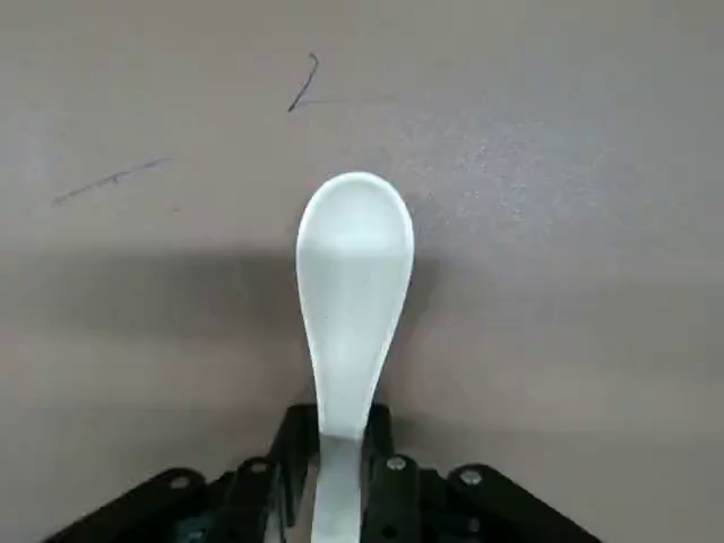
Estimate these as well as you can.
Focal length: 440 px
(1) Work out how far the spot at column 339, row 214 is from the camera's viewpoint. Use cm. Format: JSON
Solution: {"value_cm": 13.6}
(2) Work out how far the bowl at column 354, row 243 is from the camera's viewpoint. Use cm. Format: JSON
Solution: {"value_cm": 13.6}
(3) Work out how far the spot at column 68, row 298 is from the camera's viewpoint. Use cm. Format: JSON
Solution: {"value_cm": 15.2}
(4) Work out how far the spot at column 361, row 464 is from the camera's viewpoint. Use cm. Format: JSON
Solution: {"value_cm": 13.8}
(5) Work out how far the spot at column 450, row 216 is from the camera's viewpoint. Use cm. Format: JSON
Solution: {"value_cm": 14.6}
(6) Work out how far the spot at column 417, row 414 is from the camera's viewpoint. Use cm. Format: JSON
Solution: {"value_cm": 15.1}
